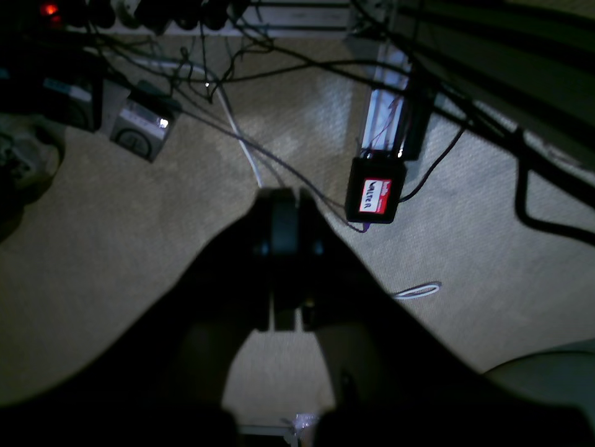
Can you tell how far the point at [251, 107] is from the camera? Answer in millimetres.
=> Depth: 676 mm.
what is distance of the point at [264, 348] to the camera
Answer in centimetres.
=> 102.7 cm or so.
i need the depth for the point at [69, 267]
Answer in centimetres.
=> Its depth is about 89.0 cm.
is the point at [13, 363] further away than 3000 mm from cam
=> nope
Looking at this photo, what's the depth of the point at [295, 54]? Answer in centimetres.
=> Depth: 61.9 cm.
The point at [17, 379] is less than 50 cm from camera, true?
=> nope
